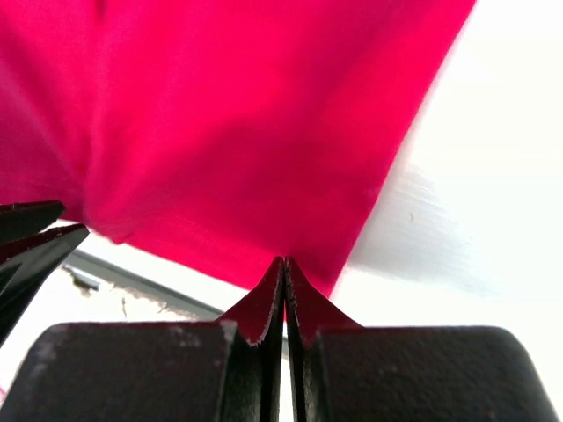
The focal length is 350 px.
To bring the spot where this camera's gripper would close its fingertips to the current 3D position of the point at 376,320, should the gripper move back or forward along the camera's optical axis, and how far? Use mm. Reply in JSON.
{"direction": "forward", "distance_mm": 23}

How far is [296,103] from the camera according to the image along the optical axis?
0.397ft

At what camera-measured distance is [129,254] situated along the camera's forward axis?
0.677ft

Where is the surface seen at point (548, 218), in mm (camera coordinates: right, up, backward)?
(91, -1, -120)

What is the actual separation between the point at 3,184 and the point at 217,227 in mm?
127

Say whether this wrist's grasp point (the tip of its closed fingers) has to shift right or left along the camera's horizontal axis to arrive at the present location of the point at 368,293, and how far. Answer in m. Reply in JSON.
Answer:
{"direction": "right", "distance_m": 0.039}

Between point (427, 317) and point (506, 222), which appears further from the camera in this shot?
point (427, 317)

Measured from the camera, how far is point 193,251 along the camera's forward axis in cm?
18.2

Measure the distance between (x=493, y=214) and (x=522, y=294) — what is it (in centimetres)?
4.2

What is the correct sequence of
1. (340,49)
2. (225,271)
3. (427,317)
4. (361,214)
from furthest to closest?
1. (225,271)
2. (427,317)
3. (361,214)
4. (340,49)

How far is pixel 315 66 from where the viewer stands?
0.371ft

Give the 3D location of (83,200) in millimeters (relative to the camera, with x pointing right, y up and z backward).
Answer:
(-104, 8, -174)

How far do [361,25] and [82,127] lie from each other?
126mm

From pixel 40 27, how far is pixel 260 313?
0.143 meters

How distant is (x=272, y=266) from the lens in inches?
5.31

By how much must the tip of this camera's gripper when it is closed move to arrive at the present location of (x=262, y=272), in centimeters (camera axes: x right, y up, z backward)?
(-1.2, -1.0, -2.4)

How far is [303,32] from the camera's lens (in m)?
0.108

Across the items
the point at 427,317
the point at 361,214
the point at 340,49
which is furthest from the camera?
the point at 427,317

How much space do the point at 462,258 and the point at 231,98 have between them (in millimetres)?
109

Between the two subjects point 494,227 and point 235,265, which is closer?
point 494,227

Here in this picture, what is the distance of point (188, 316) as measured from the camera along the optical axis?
215 millimetres

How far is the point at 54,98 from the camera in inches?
5.87

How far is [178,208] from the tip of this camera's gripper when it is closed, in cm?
5.7

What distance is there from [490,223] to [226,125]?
105 millimetres

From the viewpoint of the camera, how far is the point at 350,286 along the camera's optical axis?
0.165 metres

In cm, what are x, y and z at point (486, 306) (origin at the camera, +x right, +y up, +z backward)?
(8.6, -3.9, -14.8)
